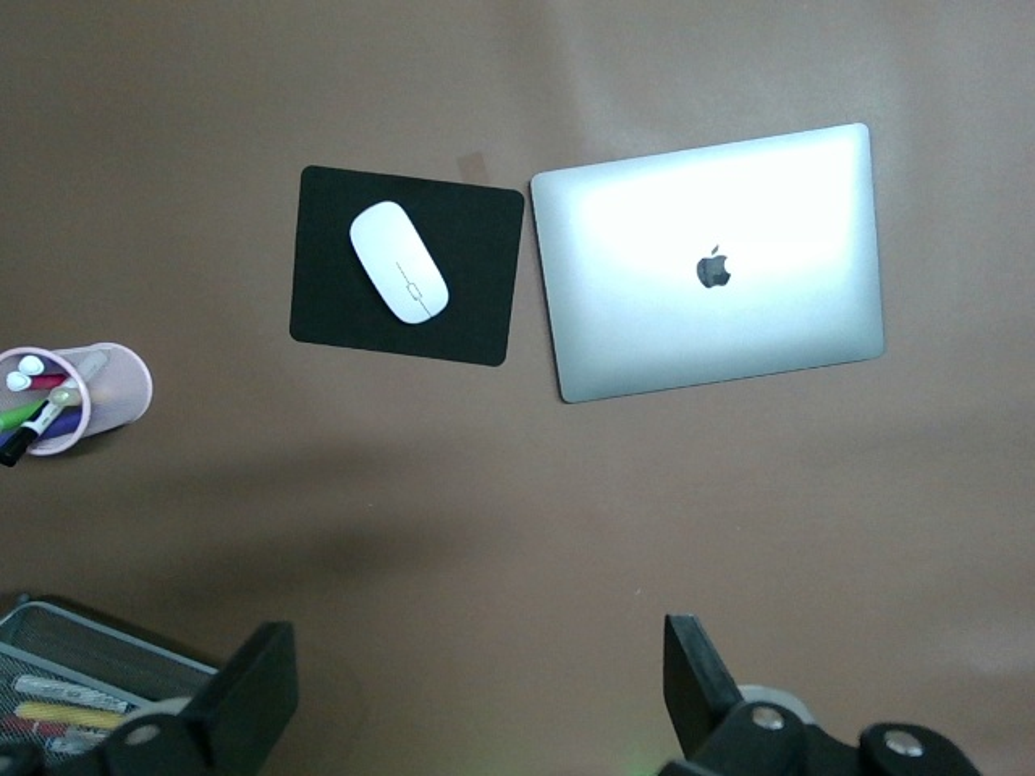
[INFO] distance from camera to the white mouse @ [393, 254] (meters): 0.56
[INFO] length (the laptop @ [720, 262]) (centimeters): 30
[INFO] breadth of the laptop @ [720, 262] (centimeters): 21
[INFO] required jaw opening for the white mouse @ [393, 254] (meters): 0.06
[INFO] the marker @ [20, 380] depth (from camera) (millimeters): 478
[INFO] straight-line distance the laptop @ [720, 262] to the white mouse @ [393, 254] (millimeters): 296
